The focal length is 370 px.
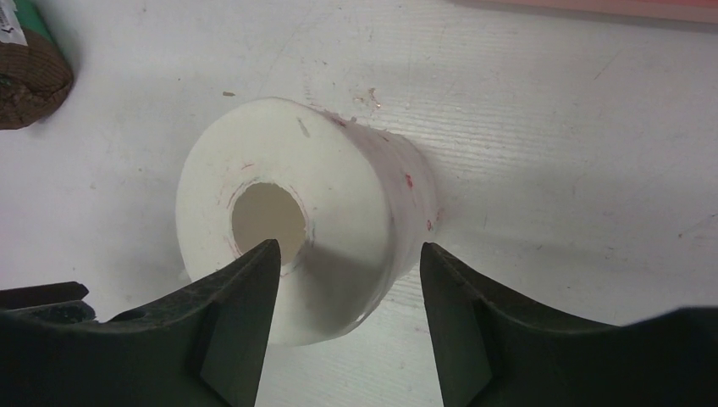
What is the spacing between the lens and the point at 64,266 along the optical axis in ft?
1.321

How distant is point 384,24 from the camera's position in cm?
25.2

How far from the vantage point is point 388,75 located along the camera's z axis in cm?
25.3

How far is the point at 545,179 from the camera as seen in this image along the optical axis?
22.3cm

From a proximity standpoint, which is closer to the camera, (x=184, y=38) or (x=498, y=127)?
(x=498, y=127)

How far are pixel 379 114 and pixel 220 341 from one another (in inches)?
8.06

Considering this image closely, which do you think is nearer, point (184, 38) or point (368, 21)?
point (368, 21)

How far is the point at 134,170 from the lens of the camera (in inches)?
13.84

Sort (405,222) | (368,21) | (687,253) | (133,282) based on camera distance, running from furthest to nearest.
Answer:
(133,282) → (368,21) → (687,253) → (405,222)

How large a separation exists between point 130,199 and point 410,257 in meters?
0.304

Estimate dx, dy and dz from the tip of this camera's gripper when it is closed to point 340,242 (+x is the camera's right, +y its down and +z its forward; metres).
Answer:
(-0.003, -0.002, 0.000)

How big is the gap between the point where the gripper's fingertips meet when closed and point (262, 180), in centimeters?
4.9

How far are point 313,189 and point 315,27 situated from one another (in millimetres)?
172

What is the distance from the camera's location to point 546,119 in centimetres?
22.0

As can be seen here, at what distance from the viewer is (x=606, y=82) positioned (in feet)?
0.680

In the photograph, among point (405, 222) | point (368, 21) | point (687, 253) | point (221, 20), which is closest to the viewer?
point (405, 222)

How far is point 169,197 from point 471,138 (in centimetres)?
26.8

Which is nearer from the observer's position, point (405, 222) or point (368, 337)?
point (405, 222)

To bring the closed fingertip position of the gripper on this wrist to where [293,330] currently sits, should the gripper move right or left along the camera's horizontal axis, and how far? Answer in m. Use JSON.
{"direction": "left", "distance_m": 0.025}

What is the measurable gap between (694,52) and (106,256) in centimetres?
49.3

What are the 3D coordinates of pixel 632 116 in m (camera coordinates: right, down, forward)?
(0.155, -0.049, 0.204)

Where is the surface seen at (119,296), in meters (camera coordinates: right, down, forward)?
(-0.243, 0.096, 0.373)

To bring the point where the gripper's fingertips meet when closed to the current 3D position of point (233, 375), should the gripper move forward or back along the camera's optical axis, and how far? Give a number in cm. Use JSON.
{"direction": "back", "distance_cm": 5.8}

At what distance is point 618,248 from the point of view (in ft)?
0.693

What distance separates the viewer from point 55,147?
15.47 inches

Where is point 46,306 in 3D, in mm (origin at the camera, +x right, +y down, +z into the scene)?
(-166, 55, 195)
